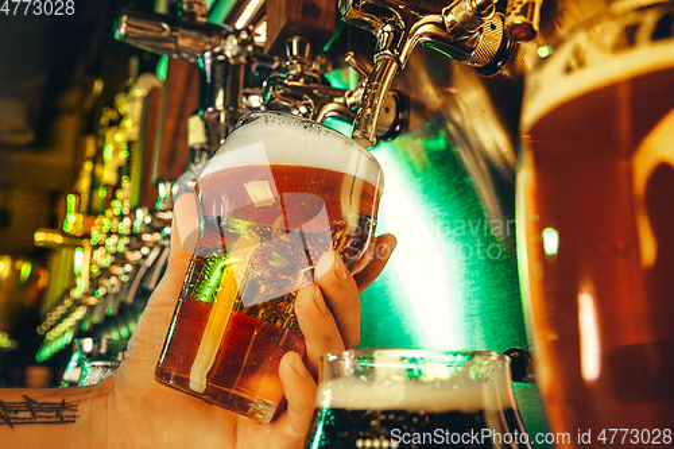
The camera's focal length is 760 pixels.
[request] Which sits closer to the camera, the glass rim at pixel (x=413, y=353) or the glass beer mug at pixel (x=263, y=255), in this frame?
[reply] The glass rim.
[request] gripper aperture needed for the glass beer mug at pixel (x=263, y=255)?
[reply] 9.3cm.
[request] Length of the glass beer mug at pixel (x=263, y=255)?
[reply] 14.7cm.
[request] What is the length of the glass rim at pixel (x=413, y=353) at its widest or tallest, whichever is longer?
[reply] 6.7cm.
